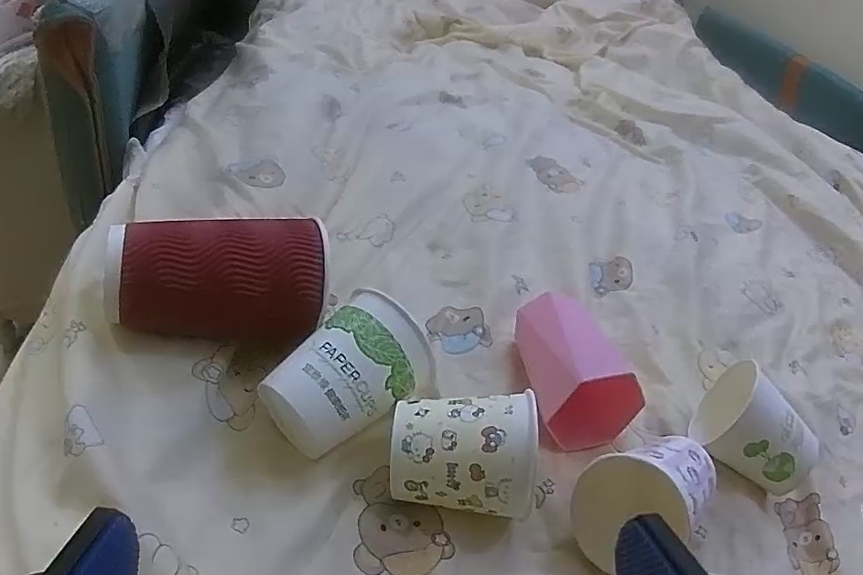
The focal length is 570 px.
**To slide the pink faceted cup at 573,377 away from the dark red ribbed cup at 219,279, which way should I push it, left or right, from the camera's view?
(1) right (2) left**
1

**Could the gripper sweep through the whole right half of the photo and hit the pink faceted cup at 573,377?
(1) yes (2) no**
1

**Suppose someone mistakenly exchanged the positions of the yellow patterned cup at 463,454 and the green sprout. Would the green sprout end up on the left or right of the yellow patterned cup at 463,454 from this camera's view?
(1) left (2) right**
1

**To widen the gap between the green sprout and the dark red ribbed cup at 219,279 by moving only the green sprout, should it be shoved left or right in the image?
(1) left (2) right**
2

